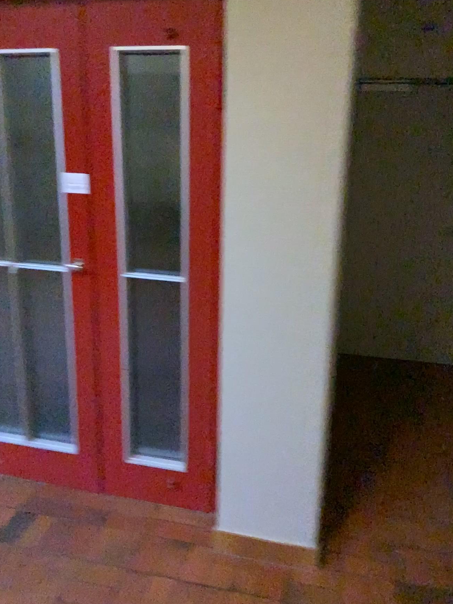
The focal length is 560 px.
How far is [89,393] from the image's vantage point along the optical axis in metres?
2.52

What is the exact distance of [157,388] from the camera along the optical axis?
246cm

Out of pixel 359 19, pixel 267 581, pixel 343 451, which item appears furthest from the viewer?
pixel 359 19

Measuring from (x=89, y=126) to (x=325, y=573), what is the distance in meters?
1.98

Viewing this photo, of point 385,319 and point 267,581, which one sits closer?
point 267,581

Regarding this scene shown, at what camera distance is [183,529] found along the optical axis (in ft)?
7.89

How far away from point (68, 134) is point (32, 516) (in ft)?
5.39

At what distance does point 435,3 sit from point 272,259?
278cm

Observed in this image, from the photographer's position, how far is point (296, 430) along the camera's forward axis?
6.93 ft

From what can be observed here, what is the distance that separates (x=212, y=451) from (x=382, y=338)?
2.49m

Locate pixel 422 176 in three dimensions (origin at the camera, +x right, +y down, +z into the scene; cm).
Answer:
(140, -90, 394)

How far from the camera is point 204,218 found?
2079 mm

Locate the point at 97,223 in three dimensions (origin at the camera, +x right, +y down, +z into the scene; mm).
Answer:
(-530, -324, 2285)

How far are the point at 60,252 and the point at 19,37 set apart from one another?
854 millimetres

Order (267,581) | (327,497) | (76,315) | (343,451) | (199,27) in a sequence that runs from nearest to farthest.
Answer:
(199,27) → (267,581) → (76,315) → (327,497) → (343,451)

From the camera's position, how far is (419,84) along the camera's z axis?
3.79 meters

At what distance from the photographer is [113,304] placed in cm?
237

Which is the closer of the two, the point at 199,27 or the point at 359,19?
the point at 199,27

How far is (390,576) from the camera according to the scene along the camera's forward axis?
2192 mm

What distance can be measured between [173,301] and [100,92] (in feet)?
2.86

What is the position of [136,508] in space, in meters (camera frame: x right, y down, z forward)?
(-0.40, 0.93, 2.54)

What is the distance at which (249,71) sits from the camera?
1.79 m

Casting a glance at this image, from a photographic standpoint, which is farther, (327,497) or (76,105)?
(327,497)
